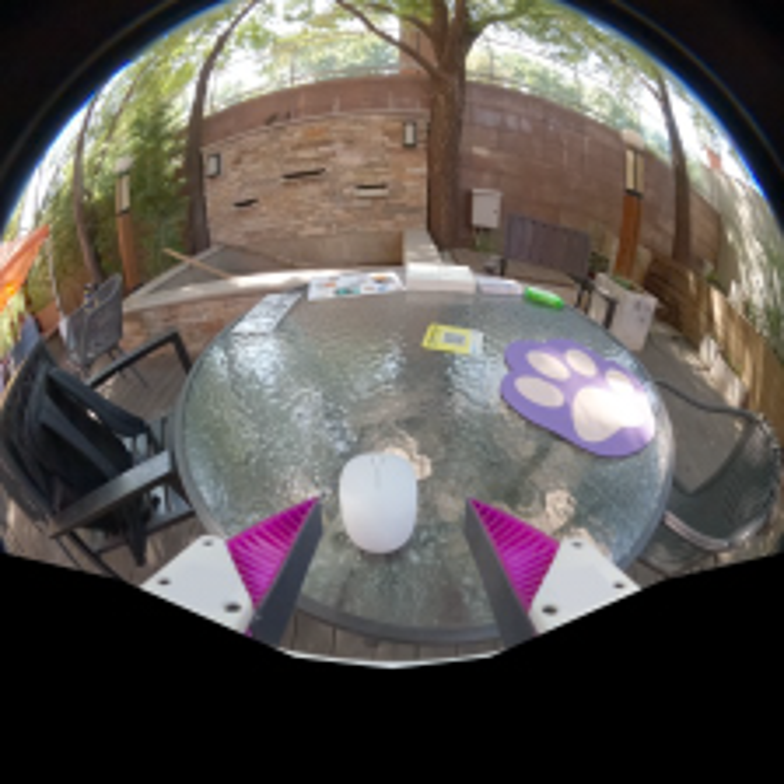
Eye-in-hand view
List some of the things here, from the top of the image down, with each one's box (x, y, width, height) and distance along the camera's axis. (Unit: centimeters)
- white box: [472, 189, 28, 39], 274.4 cm
- black patio chair: [486, 214, 130, 115], 134.3 cm
- white box: [406, 262, 70, 32], 65.4 cm
- white box: [588, 273, 70, 77], 176.1 cm
- green object: [522, 287, 42, 21], 62.0 cm
- yellow card: [424, 326, 59, 28], 48.0 cm
- purple paw-shaped mat: [500, 340, 154, 118], 37.4 cm
- white computer mouse: [340, 452, 76, 101], 23.0 cm

